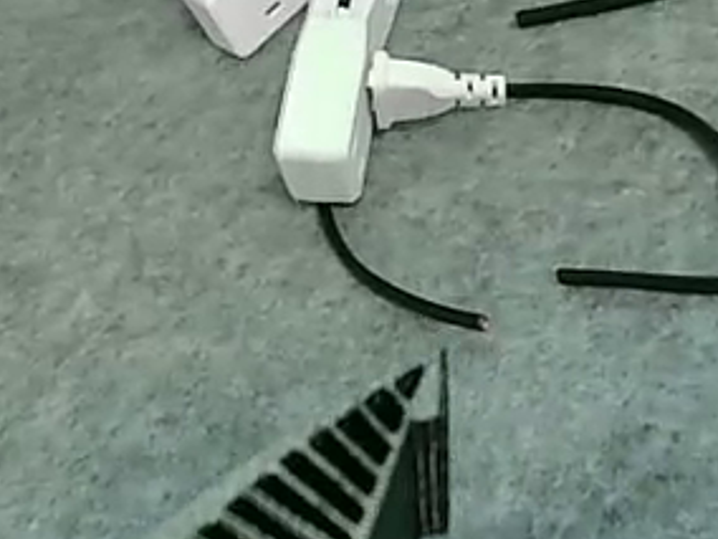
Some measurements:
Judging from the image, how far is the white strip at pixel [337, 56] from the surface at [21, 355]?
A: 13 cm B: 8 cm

A

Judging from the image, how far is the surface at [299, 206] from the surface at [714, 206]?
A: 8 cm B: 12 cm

B

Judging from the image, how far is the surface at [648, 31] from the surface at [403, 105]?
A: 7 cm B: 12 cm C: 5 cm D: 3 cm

A

